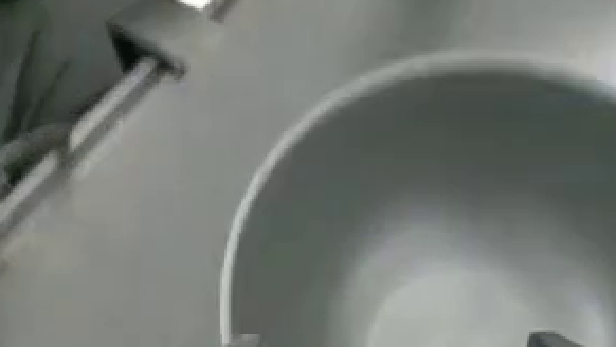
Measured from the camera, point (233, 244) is 7in away.
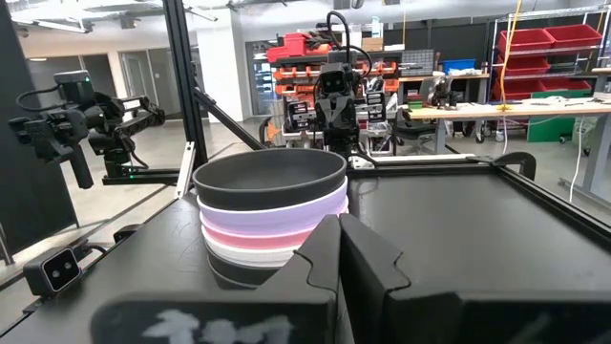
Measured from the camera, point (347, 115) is 22in away.
